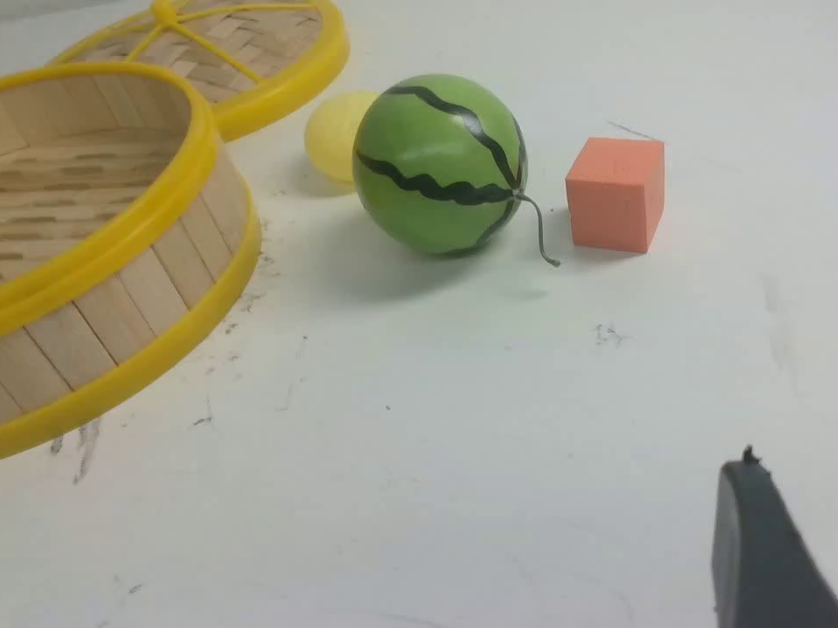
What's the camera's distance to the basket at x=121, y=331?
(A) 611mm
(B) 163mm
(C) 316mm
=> (C)
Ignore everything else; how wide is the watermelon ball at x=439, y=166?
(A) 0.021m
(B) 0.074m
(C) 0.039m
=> (B)
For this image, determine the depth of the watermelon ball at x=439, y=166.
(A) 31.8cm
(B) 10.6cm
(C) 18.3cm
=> (A)
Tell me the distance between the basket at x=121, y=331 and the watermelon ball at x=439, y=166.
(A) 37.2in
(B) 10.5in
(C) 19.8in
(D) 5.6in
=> (D)
